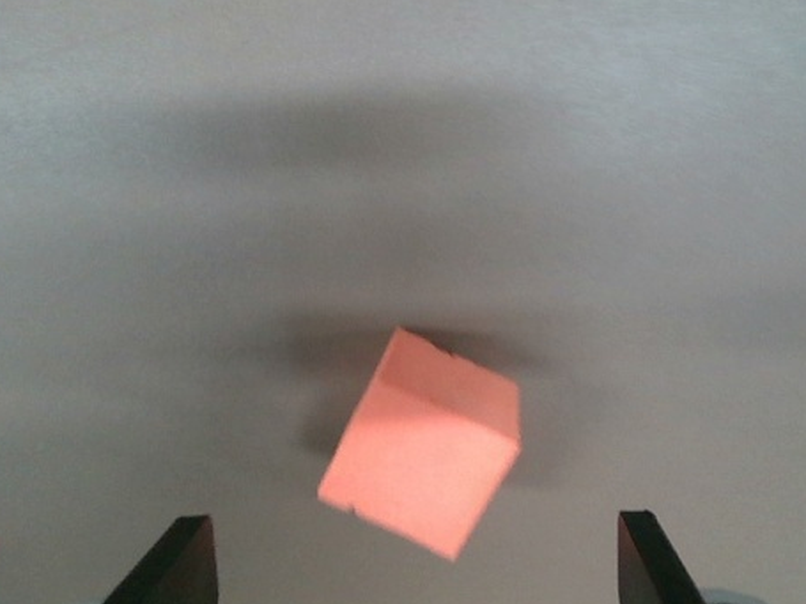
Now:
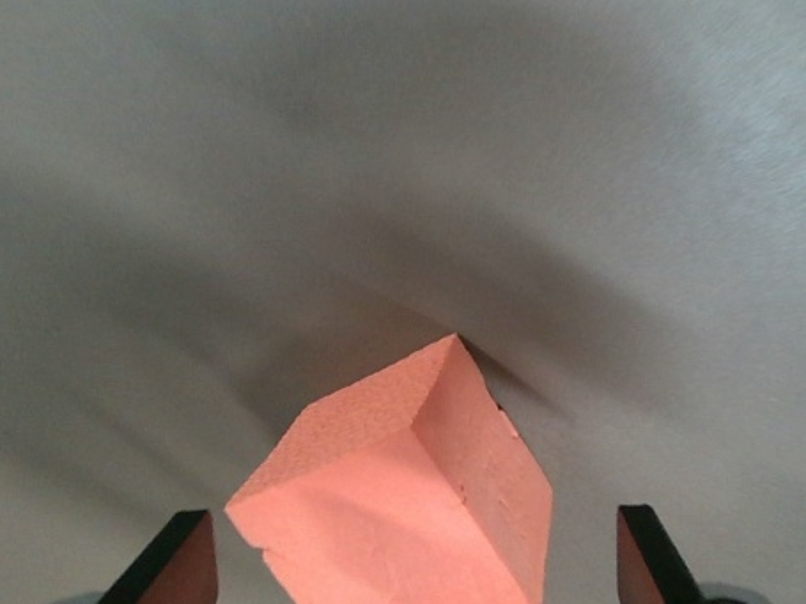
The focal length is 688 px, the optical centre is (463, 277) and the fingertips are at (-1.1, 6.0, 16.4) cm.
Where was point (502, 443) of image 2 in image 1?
[463, 371]
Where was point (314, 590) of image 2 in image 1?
[378, 490]
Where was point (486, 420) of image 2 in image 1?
[444, 364]
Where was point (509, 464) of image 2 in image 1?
[472, 379]
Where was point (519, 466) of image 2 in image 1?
[483, 379]
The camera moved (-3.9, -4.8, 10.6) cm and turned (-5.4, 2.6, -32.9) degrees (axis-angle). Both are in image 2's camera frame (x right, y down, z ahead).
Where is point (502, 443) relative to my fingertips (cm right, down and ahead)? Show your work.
Match in image 1: (463, 371)
Lens distortion: small
Corrected for the turn = (463, 371) rotated by (5.4, -2.6, 32.9) degrees = (401, 286)
Shift in y = 286 - 443 = -157 px
Pixels from centre = 286 - 277 = 9 px
Depth = (focal length × move down - pixels from centre × move ahead) / shift = (688 × (-4.8) - 9 × 10.6) / (-157) = (-3302.4 - 95.4) / (-157) = -3397.8 / (-157) = 21.6 cm
Right of the camera = (x - centre x) × depth / focal length = (502 - 463) × 21.6 / 688 = 1.2 cm
Down from the camera = (y - centre y) × depth / focal length = (443 - 277) × 21.6 / 688 = 5.2 cm
Offset = (right, down, depth) - fingertips = (1.2, 5.2, 21.6) - (-1.1, 6.0, 16.4) = (2.3, -0.8, 5.2) cm
Between the fingers? no
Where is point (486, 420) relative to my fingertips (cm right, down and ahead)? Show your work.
Match in image 1: (444, 364)
Lens distortion: small
Corrected for the turn = (444, 364) rotated by (5.4, -2.6, 32.9) degrees = (389, 270)
Shift in y = 270 - 420 = -150 px
Pixels from centre = 270 - 277 = -7 px
Depth = (focal length × move down - pixels from centre × move ahead) / shift = (688 × (-4.8) - (-7) × 10.6) / (-150) = (-3302.4 - (-74.2)) / (-150) = -3228.2 / (-150) = 21.5 cm
Right of the camera = (x - centre x) × depth / focal length = (486 - 463) × 21.5 / 688 = 0.7 cm
Down from the camera = (y - centre y) × depth / focal length = (420 - 277) × 21.5 / 688 = 4.5 cm
Offset = (right, down, depth) - fingertips = (0.7, 4.5, 21.5) - (-1.1, 6.0, 16.4) = (1.8, -1.5, 5.1) cm
Between the fingers? no
